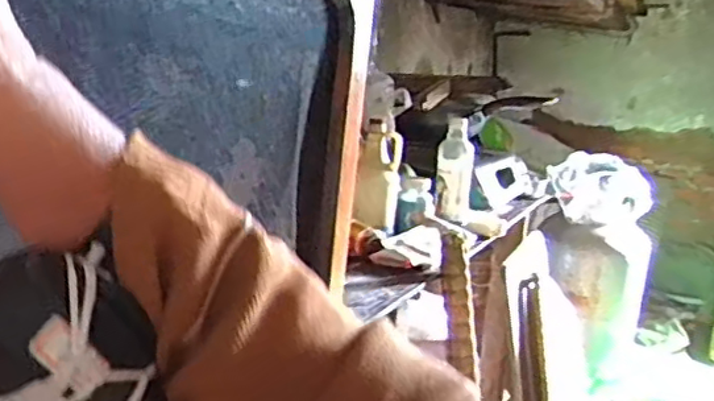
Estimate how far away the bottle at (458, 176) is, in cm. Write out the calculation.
Edge pixels: (460, 117), (450, 221)
True size ≈ 19.3 cm
Size in pixels = √((460 − 450)² + (221 − 117)²) = 104 px
Focal length ≈ 740 px
Depth = focal length × true size / size in pixels = 740 × 19.3 / 104 = 137.3 cm
